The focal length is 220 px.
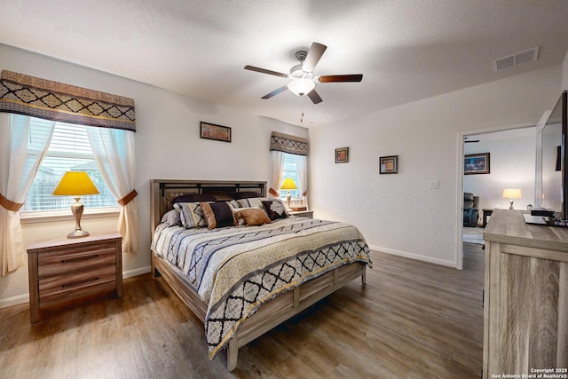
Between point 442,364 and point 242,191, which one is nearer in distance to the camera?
point 442,364

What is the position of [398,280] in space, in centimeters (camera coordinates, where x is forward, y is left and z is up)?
(295, -152, -119)

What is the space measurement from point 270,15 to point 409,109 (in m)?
3.00

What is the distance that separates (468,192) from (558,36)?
586 cm

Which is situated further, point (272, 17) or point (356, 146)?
point (356, 146)

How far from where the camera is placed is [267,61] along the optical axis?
252 cm

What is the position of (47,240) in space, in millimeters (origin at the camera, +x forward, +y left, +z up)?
(2279, 2412, -525)

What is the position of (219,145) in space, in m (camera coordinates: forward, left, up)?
(3.95, 1.14, 0.78)

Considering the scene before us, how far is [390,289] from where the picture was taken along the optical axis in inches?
106

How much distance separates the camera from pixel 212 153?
385cm

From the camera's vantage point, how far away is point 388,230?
4.12 m

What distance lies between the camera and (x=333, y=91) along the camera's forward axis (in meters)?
3.33

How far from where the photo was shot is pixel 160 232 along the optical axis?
9.11 feet

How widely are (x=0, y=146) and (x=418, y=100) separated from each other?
17.5 ft

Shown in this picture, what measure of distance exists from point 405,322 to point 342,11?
2736mm

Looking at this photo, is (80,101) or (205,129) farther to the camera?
(205,129)

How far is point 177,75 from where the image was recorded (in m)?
2.84

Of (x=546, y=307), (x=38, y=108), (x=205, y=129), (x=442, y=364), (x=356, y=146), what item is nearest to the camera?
(x=546, y=307)

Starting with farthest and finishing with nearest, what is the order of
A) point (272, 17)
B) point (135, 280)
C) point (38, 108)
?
point (135, 280), point (38, 108), point (272, 17)

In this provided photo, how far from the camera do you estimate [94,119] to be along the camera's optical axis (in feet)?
8.74

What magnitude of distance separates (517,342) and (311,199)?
441cm

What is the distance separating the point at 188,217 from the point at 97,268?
101cm

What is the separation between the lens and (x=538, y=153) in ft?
9.29
